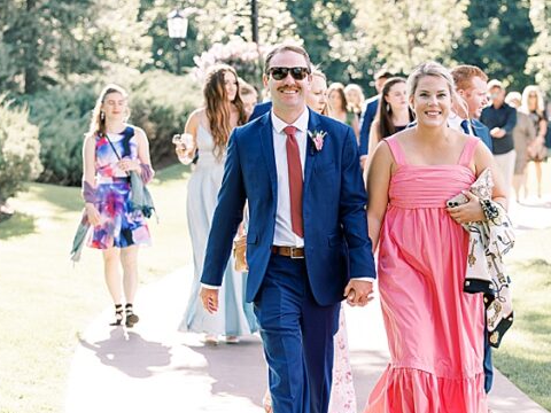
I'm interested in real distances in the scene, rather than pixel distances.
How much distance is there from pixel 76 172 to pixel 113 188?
62.8 ft

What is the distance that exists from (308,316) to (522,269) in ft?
28.6

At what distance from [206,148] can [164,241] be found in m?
8.82

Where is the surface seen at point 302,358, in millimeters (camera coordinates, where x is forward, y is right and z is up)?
(6794, 120, -678)

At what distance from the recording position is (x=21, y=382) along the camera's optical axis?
9.93 m

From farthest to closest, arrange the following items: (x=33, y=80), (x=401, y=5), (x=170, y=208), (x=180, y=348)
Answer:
(x=401, y=5) > (x=33, y=80) > (x=170, y=208) > (x=180, y=348)

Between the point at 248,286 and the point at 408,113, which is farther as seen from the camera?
the point at 408,113

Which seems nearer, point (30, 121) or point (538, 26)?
point (30, 121)

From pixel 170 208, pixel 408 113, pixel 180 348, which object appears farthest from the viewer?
pixel 170 208

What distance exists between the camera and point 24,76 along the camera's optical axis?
38.7 meters

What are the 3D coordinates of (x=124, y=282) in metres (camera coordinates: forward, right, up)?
(12.39, -1.22, -0.62)

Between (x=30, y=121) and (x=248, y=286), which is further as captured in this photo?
(x=30, y=121)

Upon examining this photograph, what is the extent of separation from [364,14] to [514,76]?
6809 mm

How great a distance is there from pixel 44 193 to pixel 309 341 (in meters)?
20.7

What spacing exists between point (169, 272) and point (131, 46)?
35.9 metres

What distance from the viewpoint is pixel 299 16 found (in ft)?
173

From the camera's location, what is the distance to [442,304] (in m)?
6.90

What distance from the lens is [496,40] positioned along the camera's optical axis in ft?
165

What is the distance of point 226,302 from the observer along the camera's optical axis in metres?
11.4

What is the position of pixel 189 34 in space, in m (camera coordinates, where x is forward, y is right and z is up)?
(54.55, -3.03, 6.10)

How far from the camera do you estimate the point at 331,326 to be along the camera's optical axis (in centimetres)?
688

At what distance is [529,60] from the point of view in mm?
47445

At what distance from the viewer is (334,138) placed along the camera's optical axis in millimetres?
6872
